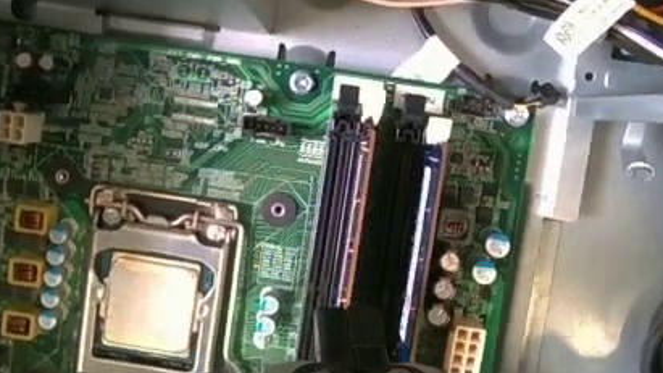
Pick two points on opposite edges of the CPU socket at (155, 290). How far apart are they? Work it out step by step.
Real span ≈ 4.8 cm
Opposite edges: (88, 281), (229, 301)
Span in the image = √((229 − 88)² + (301 − 281)²) = 142 px
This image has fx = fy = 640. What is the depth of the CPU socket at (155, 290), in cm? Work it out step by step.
Distance from the camera = focal length × real span ÷ span in the image = 640 × 4.8 ÷ 142 = 21.6 cm
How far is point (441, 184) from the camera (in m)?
0.20
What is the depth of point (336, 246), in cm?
21.0
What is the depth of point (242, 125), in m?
0.21
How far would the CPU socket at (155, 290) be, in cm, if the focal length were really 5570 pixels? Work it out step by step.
Distance from the camera = focal length × real span ÷ span in the image = 5570 × 4.8 ÷ 142 = 188.3 cm
